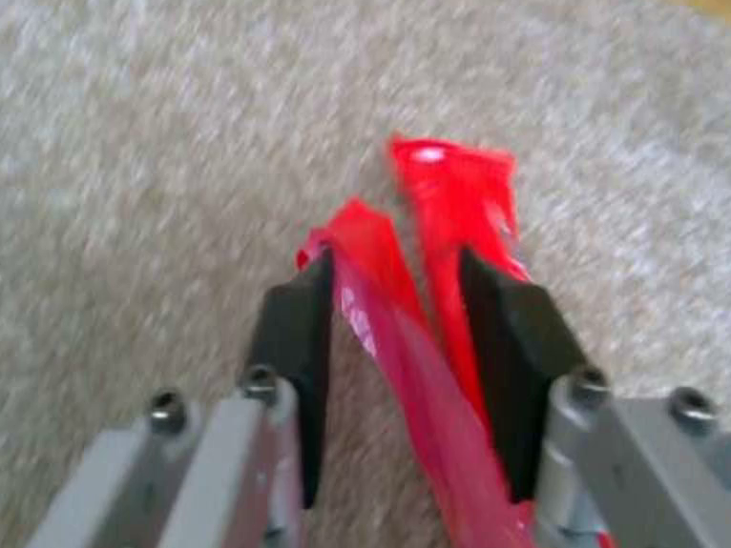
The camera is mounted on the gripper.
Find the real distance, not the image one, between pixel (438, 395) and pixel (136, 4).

171 millimeters

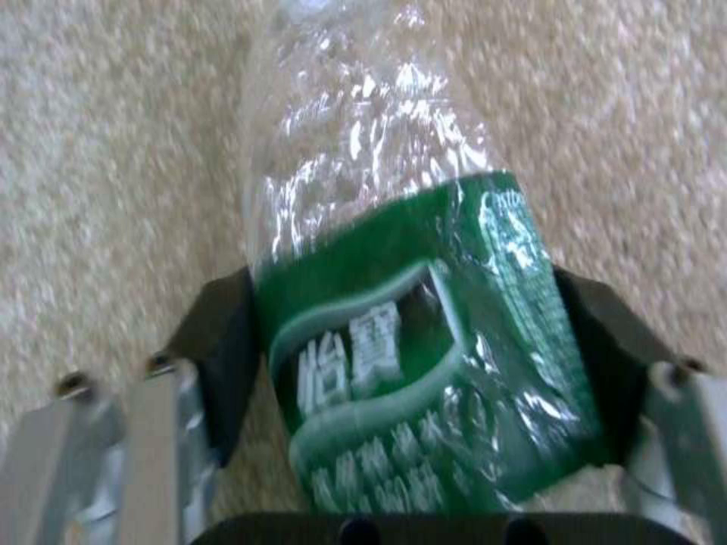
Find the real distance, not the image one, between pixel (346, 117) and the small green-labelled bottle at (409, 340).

53 millimeters

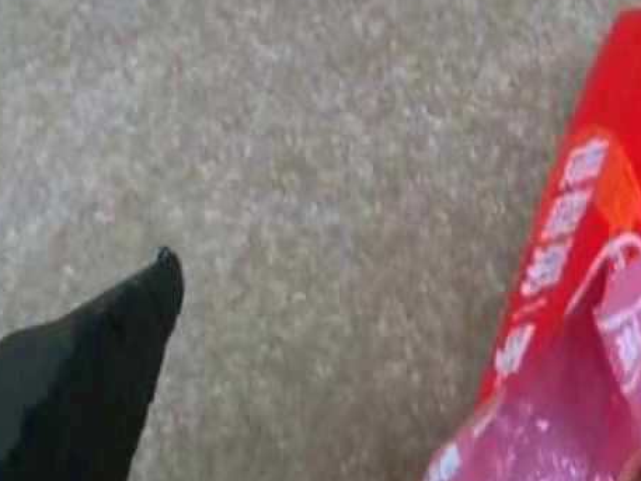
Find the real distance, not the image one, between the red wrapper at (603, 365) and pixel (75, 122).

224 millimeters

